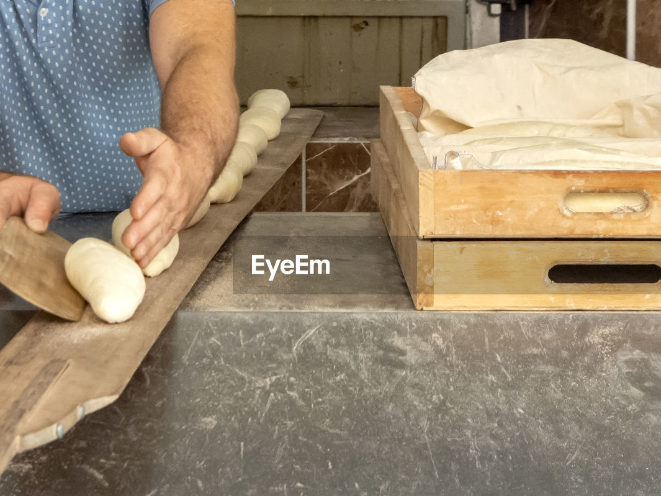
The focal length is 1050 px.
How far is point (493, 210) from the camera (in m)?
1.248
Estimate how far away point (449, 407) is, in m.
1.127
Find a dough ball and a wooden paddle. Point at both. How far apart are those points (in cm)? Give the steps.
Dough ball: pixel (105, 278), depth ~ 117.3 cm
Wooden paddle: pixel (34, 269), depth ~ 116.8 cm
Difference in the image plane ~ 7.8 cm
Depth difference = 117.3 - 116.8 = 0.5 cm
Distance = sqrt(difference in the image plane**2 + depth difference**2) = sqrt(7.8**2 + 0.5**2) = 7.8 cm
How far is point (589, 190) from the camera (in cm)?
125.3
